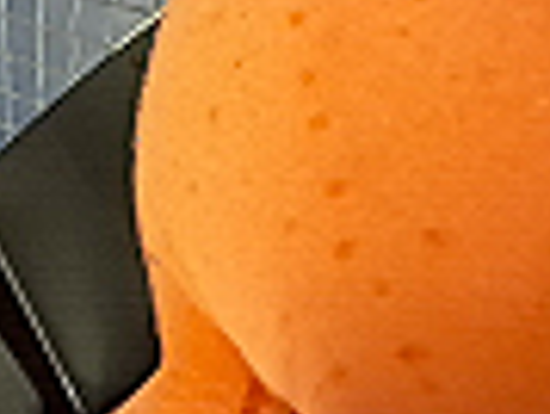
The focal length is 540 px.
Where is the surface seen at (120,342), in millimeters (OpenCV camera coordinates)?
(-131, 115, 457)

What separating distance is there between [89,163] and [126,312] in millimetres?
124

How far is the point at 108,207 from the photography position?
0.413 meters

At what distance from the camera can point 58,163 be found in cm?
42.9

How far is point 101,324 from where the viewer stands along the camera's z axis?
459 mm

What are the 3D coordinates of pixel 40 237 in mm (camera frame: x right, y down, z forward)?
(-205, 27, 466)

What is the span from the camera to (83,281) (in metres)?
0.453

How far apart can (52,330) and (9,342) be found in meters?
0.037

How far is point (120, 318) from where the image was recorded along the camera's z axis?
0.446 metres

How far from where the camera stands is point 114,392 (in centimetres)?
48.3

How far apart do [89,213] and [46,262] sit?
0.271 feet

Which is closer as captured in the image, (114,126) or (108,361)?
(114,126)

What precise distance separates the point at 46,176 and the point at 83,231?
0.057 meters

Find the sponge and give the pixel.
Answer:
(466, 169)

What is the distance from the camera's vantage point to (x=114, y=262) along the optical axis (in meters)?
0.429

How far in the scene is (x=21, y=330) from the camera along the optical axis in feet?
1.604
